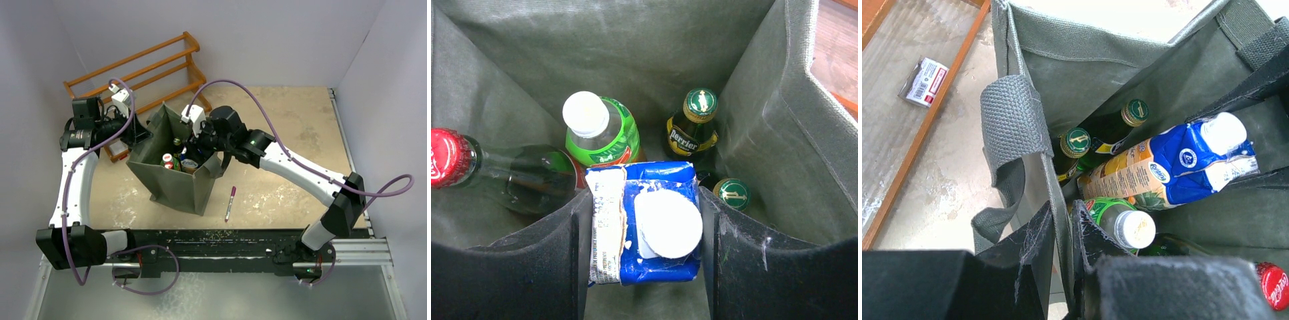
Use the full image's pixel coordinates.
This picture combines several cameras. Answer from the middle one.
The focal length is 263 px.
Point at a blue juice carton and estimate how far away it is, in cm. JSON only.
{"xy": [645, 226], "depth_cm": 11.9}
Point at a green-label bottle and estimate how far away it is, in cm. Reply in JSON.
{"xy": [598, 130], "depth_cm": 18.9}
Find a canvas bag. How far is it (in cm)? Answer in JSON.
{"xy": [598, 40], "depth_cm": 20.1}
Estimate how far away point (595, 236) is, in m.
0.13
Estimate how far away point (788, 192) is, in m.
0.18
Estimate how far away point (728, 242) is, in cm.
8.4
